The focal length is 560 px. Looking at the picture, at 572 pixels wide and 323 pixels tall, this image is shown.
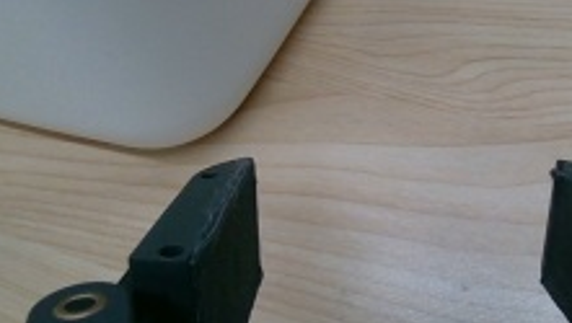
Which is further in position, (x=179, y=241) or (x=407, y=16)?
(x=407, y=16)

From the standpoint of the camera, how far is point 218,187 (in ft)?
0.300

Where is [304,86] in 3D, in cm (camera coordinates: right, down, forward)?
(0.7, -2.8, 21.1)

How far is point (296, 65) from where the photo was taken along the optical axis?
0.219 meters

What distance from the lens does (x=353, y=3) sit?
23.4 cm

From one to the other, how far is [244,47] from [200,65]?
2.1 centimetres

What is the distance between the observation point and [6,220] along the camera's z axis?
20.7 centimetres

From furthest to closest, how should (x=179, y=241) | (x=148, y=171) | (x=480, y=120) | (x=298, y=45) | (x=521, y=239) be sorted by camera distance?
(x=298, y=45)
(x=148, y=171)
(x=480, y=120)
(x=521, y=239)
(x=179, y=241)

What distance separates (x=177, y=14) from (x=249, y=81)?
0.145ft

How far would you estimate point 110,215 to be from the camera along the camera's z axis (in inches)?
7.73

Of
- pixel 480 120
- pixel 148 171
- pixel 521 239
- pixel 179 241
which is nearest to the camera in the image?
pixel 179 241

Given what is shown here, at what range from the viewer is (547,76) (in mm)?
185

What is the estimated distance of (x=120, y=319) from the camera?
0.221 ft

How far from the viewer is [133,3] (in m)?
0.152

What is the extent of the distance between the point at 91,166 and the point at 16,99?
3.2cm

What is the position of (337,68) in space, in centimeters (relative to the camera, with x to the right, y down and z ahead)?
(2.0, -3.5, 21.3)

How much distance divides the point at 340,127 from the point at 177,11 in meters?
0.066

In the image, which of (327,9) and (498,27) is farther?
(327,9)

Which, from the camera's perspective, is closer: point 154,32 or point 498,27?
point 154,32

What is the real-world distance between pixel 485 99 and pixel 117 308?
15.1cm

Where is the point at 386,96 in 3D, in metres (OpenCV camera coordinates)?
(0.036, -0.023, 0.197)

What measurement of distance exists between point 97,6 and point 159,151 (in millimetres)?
70

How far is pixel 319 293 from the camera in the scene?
6.22 inches
